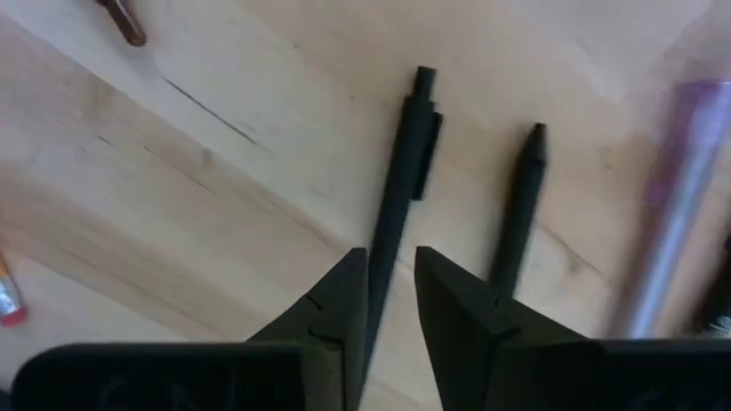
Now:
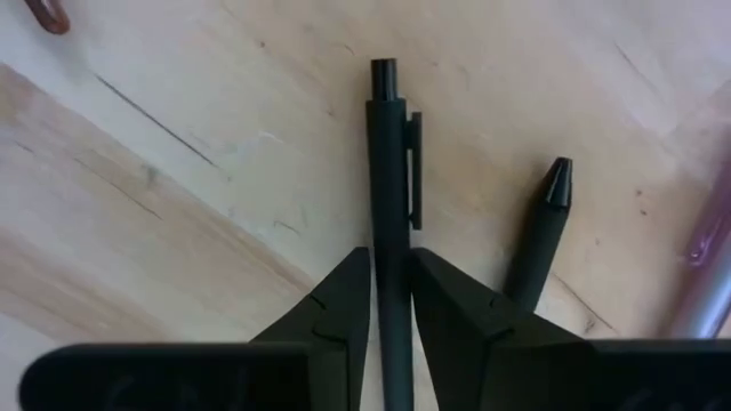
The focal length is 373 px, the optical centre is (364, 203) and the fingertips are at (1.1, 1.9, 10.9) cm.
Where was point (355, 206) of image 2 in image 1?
[373, 173]
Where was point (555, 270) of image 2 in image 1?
[541, 218]
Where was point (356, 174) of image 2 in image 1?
[374, 146]
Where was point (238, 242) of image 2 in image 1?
[277, 209]
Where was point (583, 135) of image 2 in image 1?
[554, 104]
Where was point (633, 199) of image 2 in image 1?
[598, 155]
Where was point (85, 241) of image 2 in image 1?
[152, 215]
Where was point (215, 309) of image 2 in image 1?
[260, 269]
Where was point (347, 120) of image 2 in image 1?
[366, 102]
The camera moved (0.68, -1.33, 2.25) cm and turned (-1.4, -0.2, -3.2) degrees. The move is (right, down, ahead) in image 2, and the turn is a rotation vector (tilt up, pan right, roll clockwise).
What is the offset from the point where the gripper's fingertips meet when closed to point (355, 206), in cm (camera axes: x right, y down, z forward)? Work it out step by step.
In image 1: (373, 173)
Lens distortion: small
With the camera's turn undone = (373, 173) rotated by (1.4, 0.2, 3.2) degrees = (376, 164)
Parallax in y = 164 − 206 = -42 px
Pixels from centre = 164 − 203 = -39 px
Depth = (focal length × move down − pixels from centre × move ahead) / parallax = (373 × (-1.33) − (-39) × 2.25) / (-42) = (-496.09 − (-87.75)) / (-42) = -408.34 / (-42) = 9.7 cm
Right of the camera = (x − centre x) × depth / focal length = (355 − 364) × 9.7 / 373 = -0.2 cm
Down from the camera = (y − centre y) × depth / focal length = (206 − 203) × 9.7 / 373 = 0.1 cm
Offset = (right, down, depth) − fingertips = (-0.2, 0.1, 9.7) − (1.1, 1.9, 10.9) = (-1.3, -1.8, -1.2) cm
Is that point where the fingertips would close? no
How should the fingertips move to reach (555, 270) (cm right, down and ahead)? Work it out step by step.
In image 1: (541, 218)
Lens distortion: small
With the camera's turn undone = (541, 218) rotated by (1.4, 0.2, 3.2) degrees = (542, 219)
Parallax in y = 219 − 270 = -51 px
Pixels from centre = 219 − 203 = 16 px
Depth = (focal length × move down − pixels from centre × move ahead) / parallax = (373 × (-1.33) − 16 × 2.25) / (-51) = (-496.09 − 36) / (-51) = -532.09 / (-51) = 10.4 cm
Right of the camera = (x − centre x) × depth / focal length = (555 − 364) × 10.4 / 373 = 5.3 cm
Down from the camera = (y − centre y) × depth / focal length = (270 − 203) × 10.4 / 373 = 1.9 cm
Offset = (right, down, depth) − fingertips = (5.3, 1.9, 10.4) − (1.1, 1.9, 10.9) = (4.2, 0.0, -0.5) cm
Is that point where the fingertips would close? maybe
